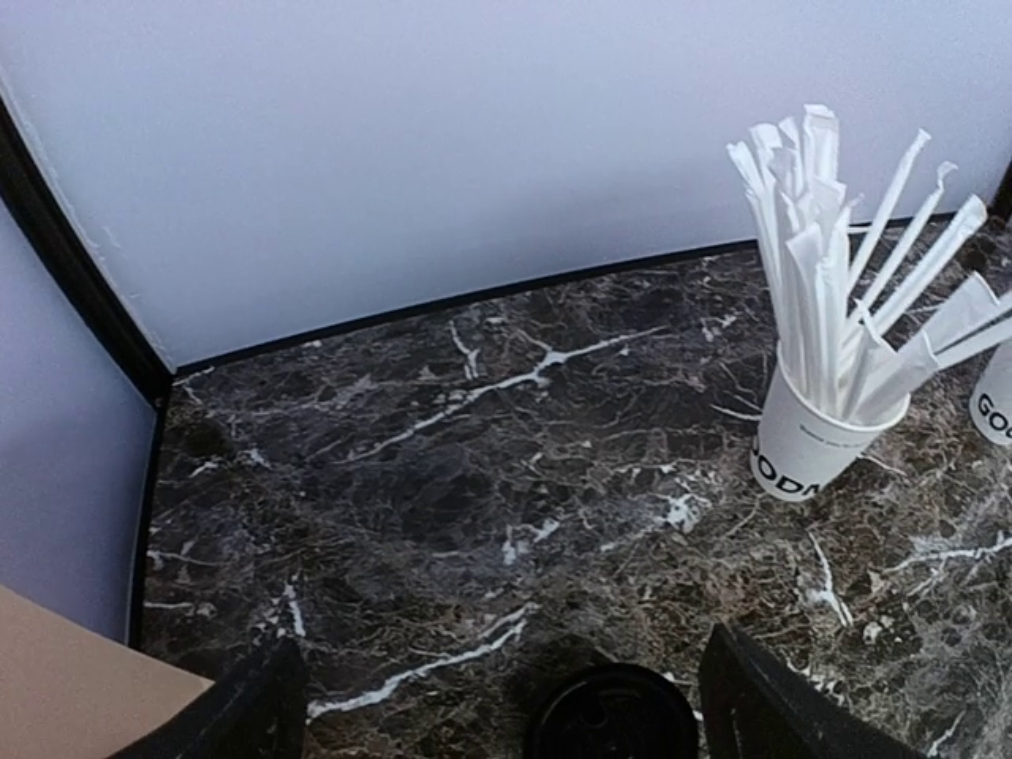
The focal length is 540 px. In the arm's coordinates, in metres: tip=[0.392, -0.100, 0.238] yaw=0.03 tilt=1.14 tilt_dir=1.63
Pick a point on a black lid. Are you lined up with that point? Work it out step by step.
Black lid: at (617, 710)
Where the gripper would land if lowered vertically: (531, 735)
Offset right in the image ≈ 0.047 m
Offset up in the image ≈ 0.012 m
Image right, in the arm's axes = (cos(yaw), sin(yaw)) = (cos(0.03), sin(0.03)) = (1.000, 0.030)
Image up, in the arm's axes = (-sin(yaw), cos(yaw)) = (-0.030, 1.000)
Move = offset right × image right + offset up × image up = 0.047 × (1.000, 0.030) + 0.012 × (-0.030, 1.000) = (0.047, 0.013) m
New position = tip + move = (0.392, -0.100) + (0.047, 0.013) = (0.439, -0.087) m
Distance to move = √(0.047² + 0.013²) = 0.049 m
Lined up (within 0.02 m)? 0.049 ≥ 0.02, so no
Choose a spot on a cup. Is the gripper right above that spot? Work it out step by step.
Cup: at (802, 446)
Where the gripper would land if lowered vertically: (531, 735)
Offset right in the image ≈ 0.167 m
Offset up in the image ≈ 0.136 m
Image right, in the arm's axes = (cos(yaw), sin(yaw)) = (cos(0.03), sin(0.03)) = (1.000, 0.030)
Image up, in the arm's axes = (-sin(yaw), cos(yaw)) = (-0.030, 1.000)
Move = offset right × image right + offset up × image up = 0.167 × (1.000, 0.030) + 0.136 × (-0.030, 1.000) = (0.163, 0.141) m
New position = tip + move = (0.392, -0.100) + (0.163, 0.141) = (0.555, 0.041) m
Distance to move = √(0.163² + 0.141²) = 0.216 m
Lined up (within 0.02 m)? 0.216 ≥ 0.02, so no
